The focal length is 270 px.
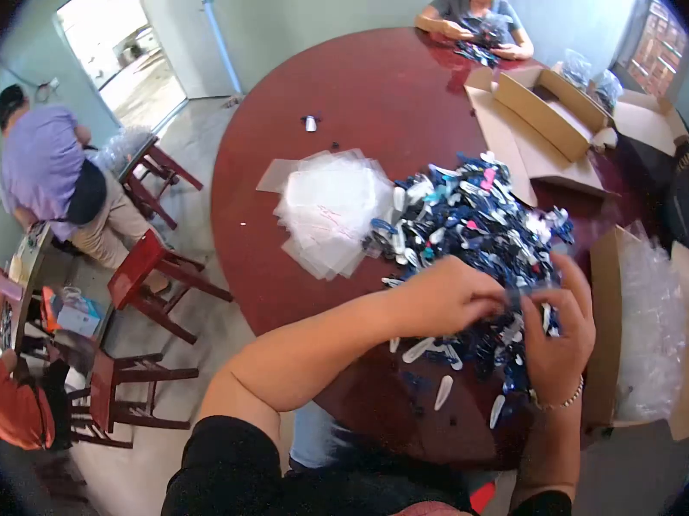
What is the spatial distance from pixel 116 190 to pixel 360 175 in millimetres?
1139

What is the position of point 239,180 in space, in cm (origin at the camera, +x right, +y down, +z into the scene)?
(-19.2, -14.2, 44.3)

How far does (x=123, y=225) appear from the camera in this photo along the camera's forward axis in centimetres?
87.6

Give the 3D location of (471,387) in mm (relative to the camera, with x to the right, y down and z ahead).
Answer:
(167, 171, 290)

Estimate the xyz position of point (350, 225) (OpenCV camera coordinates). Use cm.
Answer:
(0.8, -4.6, 38.3)

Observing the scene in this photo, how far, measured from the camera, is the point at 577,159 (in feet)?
1.337

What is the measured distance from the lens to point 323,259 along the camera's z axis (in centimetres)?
37.3

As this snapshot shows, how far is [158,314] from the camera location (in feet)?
3.102

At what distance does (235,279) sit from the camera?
38.2 centimetres

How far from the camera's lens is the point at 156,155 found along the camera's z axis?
125.7 cm

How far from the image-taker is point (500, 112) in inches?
18.70

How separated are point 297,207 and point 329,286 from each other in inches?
5.26

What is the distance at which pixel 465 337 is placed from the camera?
30.4cm

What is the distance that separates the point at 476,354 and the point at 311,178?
0.358 metres

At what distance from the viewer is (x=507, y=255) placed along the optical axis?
0.308 m

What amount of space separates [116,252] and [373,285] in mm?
1271
